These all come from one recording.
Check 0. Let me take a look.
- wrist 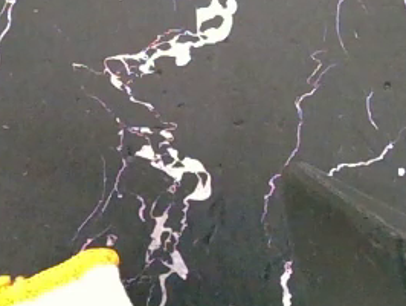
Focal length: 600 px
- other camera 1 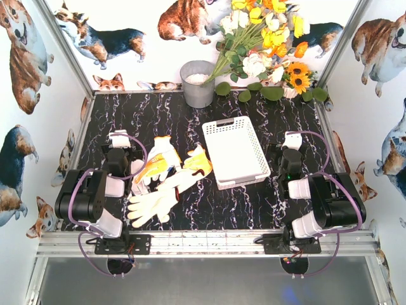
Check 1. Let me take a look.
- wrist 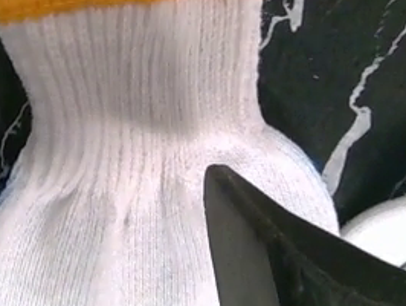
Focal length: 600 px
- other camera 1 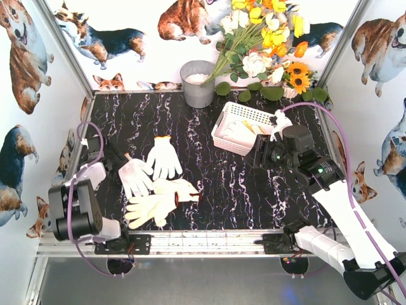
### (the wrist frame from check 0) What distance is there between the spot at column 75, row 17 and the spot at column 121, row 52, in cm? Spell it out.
Three centimetres

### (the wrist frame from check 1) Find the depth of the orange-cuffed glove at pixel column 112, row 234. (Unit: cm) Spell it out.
Sixteen centimetres

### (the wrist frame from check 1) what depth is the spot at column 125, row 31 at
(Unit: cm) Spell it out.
Thirteen centimetres

